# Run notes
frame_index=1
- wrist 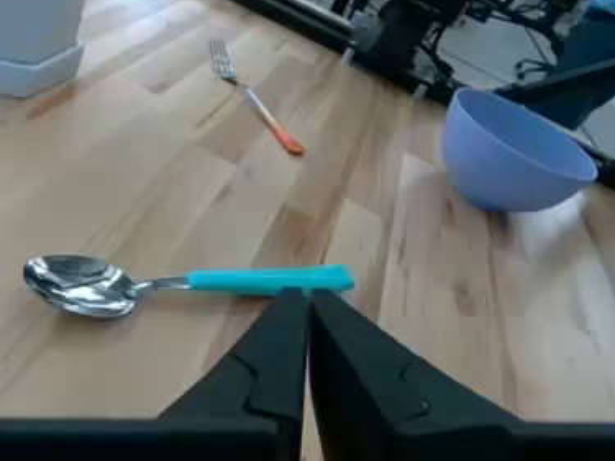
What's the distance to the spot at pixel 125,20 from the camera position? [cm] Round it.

Approx. 53 centimeters

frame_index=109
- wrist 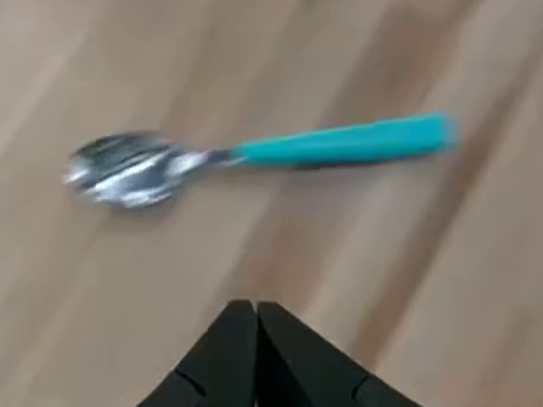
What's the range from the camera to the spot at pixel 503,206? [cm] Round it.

Approx. 31 centimeters

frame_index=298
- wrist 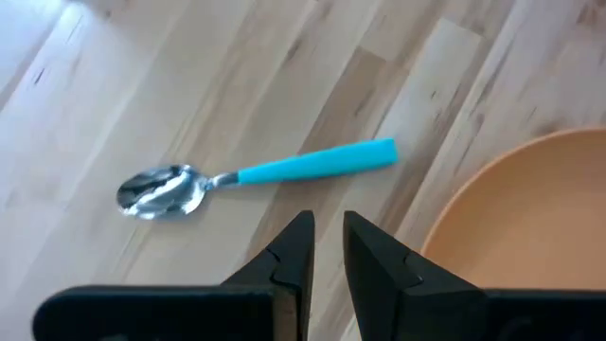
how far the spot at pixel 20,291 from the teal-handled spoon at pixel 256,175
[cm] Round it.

Approx. 20 centimeters

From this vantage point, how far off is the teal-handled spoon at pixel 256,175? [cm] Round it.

Approx. 21 centimeters

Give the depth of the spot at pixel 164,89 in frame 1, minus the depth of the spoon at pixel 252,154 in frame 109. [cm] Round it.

16 centimeters

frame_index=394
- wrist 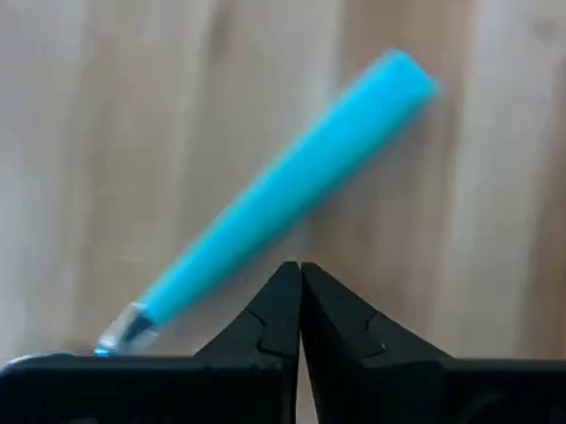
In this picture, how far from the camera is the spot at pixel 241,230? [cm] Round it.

Approx. 12 centimeters

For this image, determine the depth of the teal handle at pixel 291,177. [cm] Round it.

Approx. 12 centimeters

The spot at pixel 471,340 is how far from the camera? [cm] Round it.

Approx. 12 centimeters

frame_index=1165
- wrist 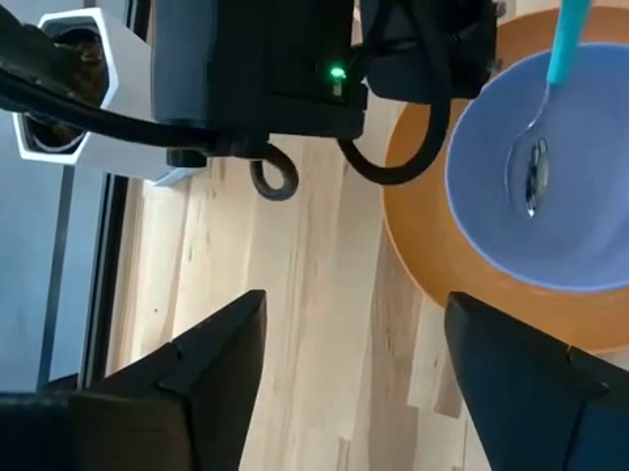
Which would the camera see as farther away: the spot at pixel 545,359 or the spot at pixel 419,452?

The spot at pixel 419,452

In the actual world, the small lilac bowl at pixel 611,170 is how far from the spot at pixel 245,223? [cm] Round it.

Approx. 32 centimeters

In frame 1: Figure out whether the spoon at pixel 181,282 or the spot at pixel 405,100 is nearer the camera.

The spoon at pixel 181,282

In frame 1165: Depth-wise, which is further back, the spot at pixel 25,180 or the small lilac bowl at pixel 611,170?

The spot at pixel 25,180

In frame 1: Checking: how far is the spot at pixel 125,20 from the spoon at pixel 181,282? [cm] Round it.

Approx. 36 centimeters

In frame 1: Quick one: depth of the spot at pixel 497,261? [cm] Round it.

Approx. 47 centimeters

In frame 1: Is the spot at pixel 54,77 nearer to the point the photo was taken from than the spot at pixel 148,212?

No

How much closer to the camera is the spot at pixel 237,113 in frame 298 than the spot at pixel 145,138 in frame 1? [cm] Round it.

16 centimeters

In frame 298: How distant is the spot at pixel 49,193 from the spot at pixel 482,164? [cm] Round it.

Approx. 32 centimeters

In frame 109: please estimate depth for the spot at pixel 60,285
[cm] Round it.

Approx. 28 centimeters

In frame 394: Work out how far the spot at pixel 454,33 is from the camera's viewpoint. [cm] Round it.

Approx. 13 centimeters

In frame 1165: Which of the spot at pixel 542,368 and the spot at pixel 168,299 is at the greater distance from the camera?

The spot at pixel 168,299

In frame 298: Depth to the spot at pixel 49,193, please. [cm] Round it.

Approx. 23 centimeters

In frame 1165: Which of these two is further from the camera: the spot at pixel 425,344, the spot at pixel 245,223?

The spot at pixel 245,223

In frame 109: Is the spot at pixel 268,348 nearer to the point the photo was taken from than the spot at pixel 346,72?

Yes

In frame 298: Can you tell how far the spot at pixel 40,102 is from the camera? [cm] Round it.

Approx. 24 centimeters

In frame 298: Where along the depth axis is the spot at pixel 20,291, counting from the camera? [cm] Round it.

Approx. 22 centimeters

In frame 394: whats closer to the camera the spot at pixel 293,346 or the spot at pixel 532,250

The spot at pixel 293,346

